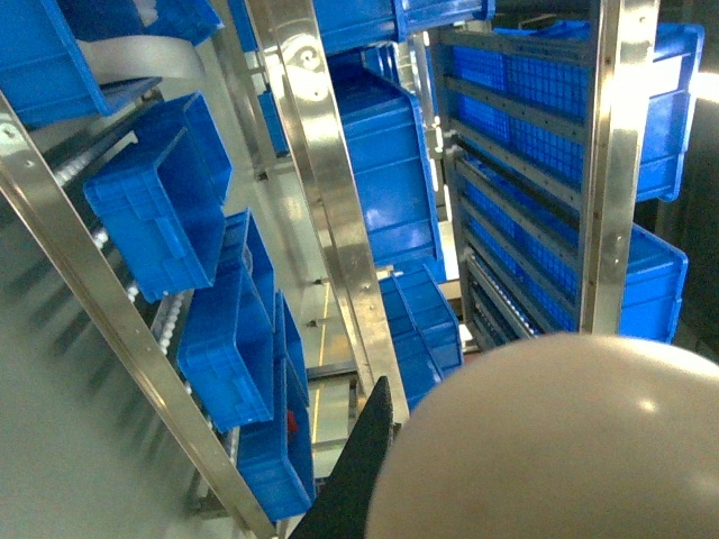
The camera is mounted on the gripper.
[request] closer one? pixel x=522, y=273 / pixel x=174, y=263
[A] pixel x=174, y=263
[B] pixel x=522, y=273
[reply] A
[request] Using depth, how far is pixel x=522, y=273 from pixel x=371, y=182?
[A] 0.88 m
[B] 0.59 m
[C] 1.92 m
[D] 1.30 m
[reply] A
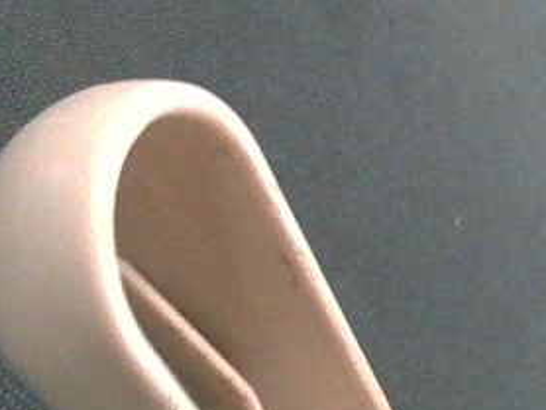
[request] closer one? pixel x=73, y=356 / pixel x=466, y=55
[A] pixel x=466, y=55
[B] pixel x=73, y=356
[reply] B
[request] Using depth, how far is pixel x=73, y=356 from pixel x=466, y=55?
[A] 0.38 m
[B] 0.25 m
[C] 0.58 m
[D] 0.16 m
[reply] A
